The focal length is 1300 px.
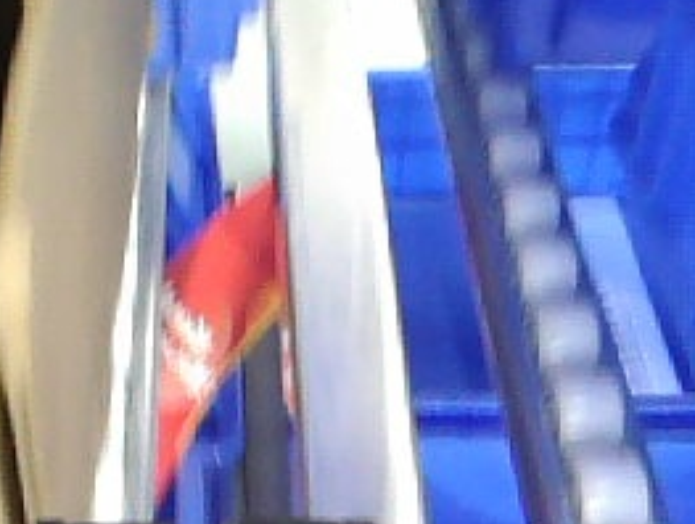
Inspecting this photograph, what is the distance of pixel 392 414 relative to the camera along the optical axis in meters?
0.433

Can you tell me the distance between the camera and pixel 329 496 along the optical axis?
40.6 centimetres

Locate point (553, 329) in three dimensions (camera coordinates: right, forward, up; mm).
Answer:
(75, 490, -25)

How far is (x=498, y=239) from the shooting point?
0.532m

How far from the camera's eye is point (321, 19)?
0.581 metres

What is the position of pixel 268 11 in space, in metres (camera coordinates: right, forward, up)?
(-0.035, 0.579, 0.111)

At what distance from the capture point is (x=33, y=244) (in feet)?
0.749

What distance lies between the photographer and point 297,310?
0.465 m

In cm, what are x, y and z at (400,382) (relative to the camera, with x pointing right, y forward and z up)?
(1.8, 44.4, -4.1)

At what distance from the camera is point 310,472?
0.416 meters

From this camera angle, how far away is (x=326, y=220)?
0.496 m

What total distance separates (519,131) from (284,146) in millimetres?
118

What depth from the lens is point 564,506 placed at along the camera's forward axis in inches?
17.15
